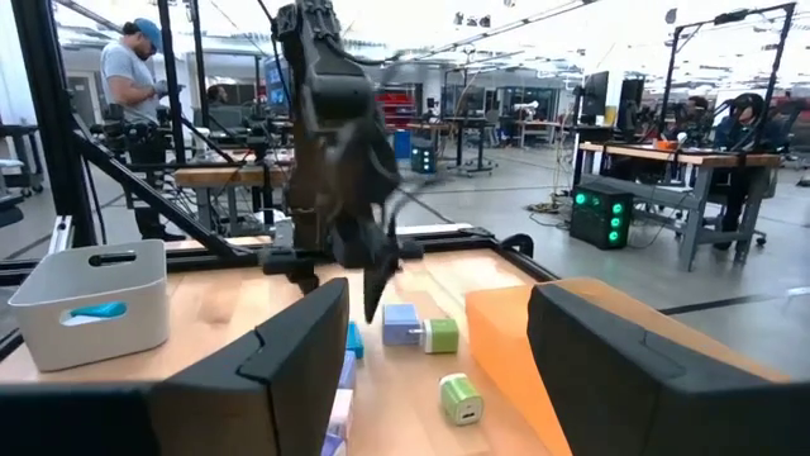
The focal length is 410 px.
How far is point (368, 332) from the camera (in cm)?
52.0
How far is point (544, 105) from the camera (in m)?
5.93
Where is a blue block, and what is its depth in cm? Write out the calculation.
Pixel: (400, 318)
Edge pixels: (384, 324), (419, 324)
Apparent size = 419 - 384 = 35 px
Actual size: about 4.2 cm
Depth = focal length * actual size / apparent size = 410 * 4.2 / 35 = 49.2 cm
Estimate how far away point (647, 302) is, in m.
2.51
